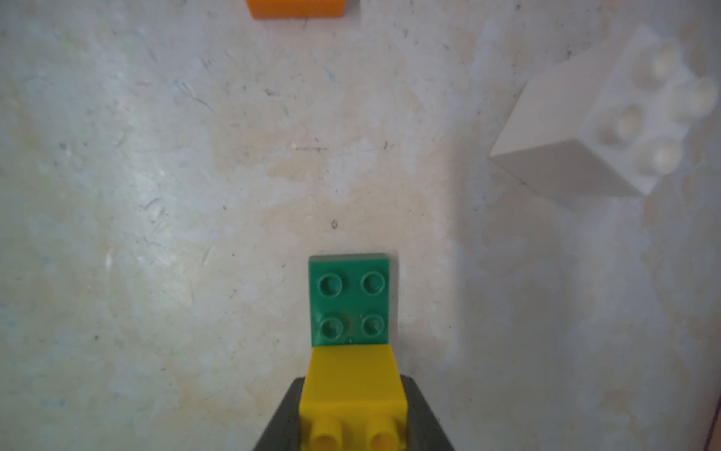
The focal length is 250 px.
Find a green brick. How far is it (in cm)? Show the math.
Pixel: (349, 298)
Endpoints: (310, 301), (388, 298)
Size in pixels = sqrt((388 - 310)^2 + (301 - 298)^2) = 78 px
True size ≈ 3.0 cm
Depth = focal length * true size / size in pixels = 250 * 3.0 / 78 = 9.6 cm
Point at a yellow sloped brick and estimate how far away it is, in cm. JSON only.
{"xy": [353, 386], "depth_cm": 7.7}
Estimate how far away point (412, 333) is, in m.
0.114
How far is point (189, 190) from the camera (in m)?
0.093
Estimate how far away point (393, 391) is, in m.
0.075
